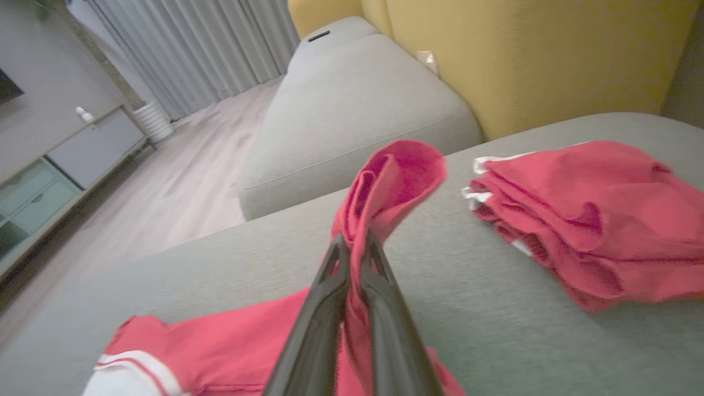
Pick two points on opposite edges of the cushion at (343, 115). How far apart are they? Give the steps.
Physical size: about 49.2 cm
Edge pixels: (252, 146), (442, 83)
Size in pixels = sqrt((442 - 252)^2 + (146 - 83)^2) = 200 px
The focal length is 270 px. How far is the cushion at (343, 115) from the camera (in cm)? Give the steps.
Depth = focal length * physical size / size in pixels = 270 * 49.2 / 200 = 66.4 cm
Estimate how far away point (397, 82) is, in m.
0.679
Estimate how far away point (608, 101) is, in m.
0.436
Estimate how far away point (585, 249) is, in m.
0.156
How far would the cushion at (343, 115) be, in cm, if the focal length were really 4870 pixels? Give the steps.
Depth = focal length * physical size / size in pixels = 4870 * 49.2 / 200 = 1198.0 cm
